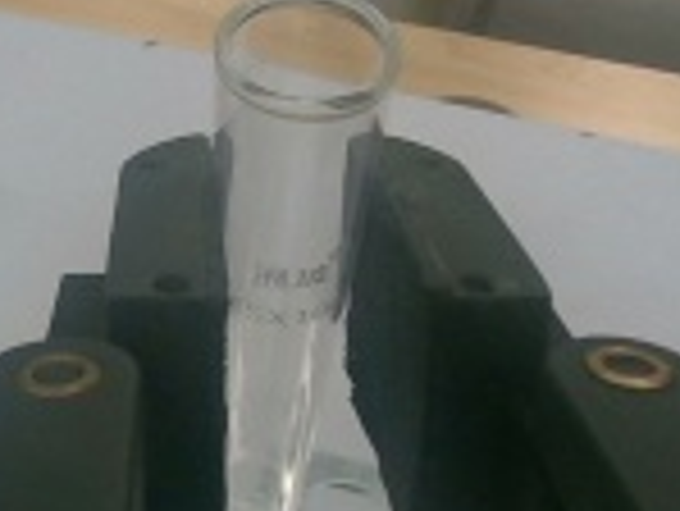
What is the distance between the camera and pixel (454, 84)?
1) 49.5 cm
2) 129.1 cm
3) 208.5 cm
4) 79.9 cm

1

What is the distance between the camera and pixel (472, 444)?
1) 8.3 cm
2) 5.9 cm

1

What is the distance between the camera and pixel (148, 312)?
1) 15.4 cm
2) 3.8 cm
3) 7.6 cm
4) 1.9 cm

3

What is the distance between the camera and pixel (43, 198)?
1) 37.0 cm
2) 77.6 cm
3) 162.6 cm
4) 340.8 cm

1

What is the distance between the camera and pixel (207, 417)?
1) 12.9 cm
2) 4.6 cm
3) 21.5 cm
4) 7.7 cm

4

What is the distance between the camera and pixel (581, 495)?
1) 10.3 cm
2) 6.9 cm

2

